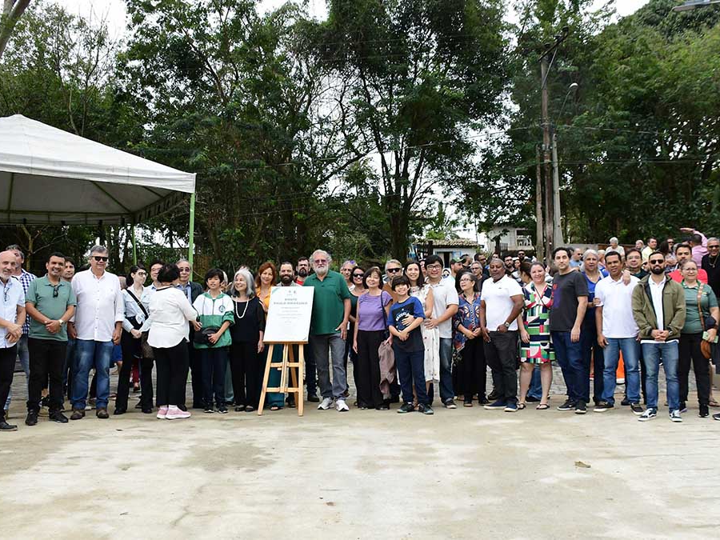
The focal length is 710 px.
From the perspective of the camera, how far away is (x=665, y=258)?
8.65 metres

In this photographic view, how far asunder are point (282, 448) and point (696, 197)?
79.0 feet

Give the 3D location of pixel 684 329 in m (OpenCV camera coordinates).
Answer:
(3.43, 0.63, 7.45)

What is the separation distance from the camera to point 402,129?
961 inches

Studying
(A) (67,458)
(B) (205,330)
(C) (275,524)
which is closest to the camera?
(C) (275,524)

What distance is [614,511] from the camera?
13.9ft

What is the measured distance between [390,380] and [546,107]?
16.4 metres

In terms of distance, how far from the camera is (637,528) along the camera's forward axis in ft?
12.9

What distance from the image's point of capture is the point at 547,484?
4.89 m

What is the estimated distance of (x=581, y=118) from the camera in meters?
24.3

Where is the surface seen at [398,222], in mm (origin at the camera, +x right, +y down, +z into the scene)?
(1398, -1759, 26126)

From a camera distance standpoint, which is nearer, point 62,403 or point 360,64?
point 62,403

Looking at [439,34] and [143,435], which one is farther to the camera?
[439,34]

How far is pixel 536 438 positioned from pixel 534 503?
2078 mm

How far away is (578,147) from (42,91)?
17.9m

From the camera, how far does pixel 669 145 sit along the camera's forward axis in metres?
26.7

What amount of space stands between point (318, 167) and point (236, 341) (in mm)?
16581

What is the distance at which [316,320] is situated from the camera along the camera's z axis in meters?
8.43

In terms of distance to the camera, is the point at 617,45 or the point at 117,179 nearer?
the point at 117,179

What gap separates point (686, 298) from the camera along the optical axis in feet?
24.5

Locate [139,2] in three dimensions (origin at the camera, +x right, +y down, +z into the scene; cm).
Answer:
(-713, -868, 2333)

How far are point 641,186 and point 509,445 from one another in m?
23.4

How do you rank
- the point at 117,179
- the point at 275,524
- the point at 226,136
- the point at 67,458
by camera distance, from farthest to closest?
the point at 226,136 > the point at 117,179 > the point at 67,458 > the point at 275,524
